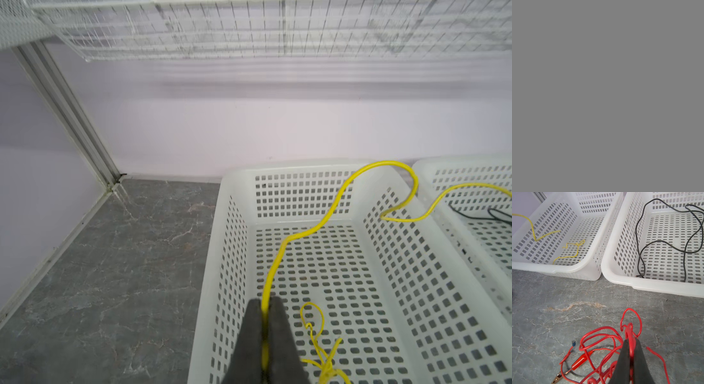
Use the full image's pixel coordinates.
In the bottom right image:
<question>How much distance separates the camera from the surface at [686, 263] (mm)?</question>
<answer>223mm</answer>
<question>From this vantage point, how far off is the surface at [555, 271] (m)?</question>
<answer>0.219m</answer>
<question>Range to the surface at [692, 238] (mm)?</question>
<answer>242mm</answer>
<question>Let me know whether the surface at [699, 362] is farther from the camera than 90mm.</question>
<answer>Yes</answer>
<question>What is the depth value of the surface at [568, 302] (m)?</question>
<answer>0.315m</answer>
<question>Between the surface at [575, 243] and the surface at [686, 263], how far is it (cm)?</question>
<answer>36.0cm</answer>
